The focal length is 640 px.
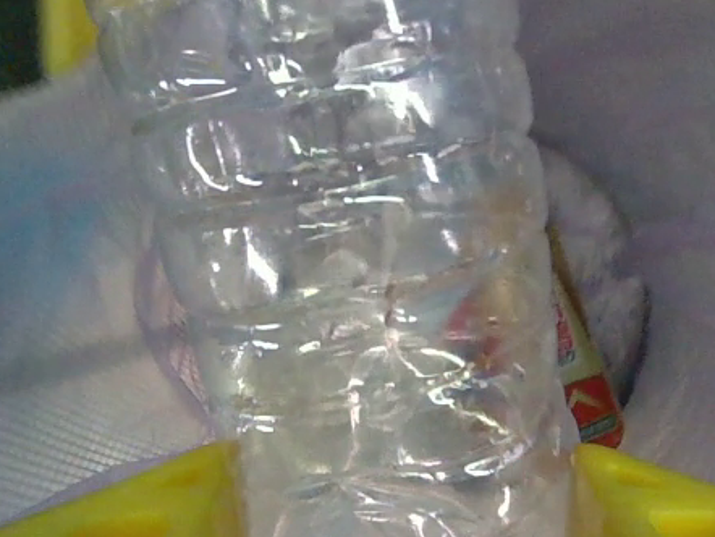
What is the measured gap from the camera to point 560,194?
0.352 m

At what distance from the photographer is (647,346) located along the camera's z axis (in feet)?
1.064

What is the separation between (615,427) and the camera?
29.8cm

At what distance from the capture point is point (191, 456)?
8.8cm

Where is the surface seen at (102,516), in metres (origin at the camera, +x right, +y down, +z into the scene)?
(-0.029, 0.028, 0.074)

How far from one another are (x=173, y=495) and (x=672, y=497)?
0.192 ft

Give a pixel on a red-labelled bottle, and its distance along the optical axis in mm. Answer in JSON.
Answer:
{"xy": [586, 376], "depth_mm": 297}

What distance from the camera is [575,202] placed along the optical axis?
0.351 metres

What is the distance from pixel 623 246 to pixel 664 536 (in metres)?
0.306

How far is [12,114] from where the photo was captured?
0.171 meters

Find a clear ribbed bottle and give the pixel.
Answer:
(366, 224)

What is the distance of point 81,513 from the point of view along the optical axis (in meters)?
0.074

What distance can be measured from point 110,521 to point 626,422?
28.8cm

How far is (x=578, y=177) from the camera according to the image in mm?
348

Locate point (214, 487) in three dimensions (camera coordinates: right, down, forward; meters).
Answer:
(-0.017, 0.027, 0.079)
